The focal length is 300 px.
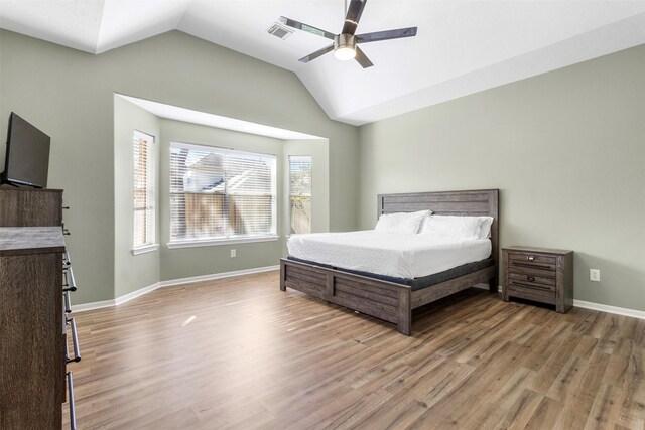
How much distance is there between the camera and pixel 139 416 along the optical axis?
5.36 feet

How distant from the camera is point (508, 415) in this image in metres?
1.64

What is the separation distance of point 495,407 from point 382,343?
3.06 ft

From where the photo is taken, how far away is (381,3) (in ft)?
10.5

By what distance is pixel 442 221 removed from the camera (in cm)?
418

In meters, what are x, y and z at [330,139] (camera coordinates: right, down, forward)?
(0.14, -1.37, 5.48)

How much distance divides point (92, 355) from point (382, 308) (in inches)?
94.3

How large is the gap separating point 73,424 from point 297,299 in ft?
8.47

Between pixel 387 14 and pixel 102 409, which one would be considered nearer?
pixel 102 409

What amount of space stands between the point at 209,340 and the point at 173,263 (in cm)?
226

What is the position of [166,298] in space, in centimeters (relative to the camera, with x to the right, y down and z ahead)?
(-194, 104, 376)

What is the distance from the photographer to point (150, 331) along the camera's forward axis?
2.76 metres

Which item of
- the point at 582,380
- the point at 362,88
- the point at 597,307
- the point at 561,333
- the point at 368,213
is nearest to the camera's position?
the point at 582,380

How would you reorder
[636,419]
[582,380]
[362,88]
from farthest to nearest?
[362,88], [582,380], [636,419]

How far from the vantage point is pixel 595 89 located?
3277mm

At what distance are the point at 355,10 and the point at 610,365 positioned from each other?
3.31m

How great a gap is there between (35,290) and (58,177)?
3.13 m

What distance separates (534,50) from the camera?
3146 millimetres

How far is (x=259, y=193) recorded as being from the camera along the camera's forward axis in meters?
5.44

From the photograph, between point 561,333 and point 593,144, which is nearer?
point 561,333

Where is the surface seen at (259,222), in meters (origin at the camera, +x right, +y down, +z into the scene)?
(-1.14, 0.13, 5.45)

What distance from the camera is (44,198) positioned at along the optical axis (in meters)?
2.32
